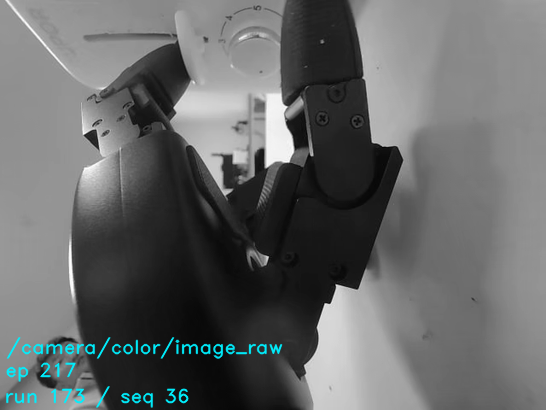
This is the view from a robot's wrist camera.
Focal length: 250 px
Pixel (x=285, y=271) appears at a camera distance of 3.0 inches.
